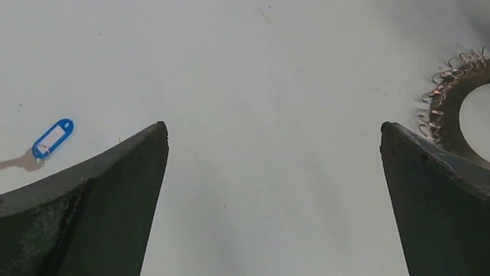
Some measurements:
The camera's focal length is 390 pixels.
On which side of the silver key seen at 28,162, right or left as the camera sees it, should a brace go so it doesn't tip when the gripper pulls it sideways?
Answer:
right
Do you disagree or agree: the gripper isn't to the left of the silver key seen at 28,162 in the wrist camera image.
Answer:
agree
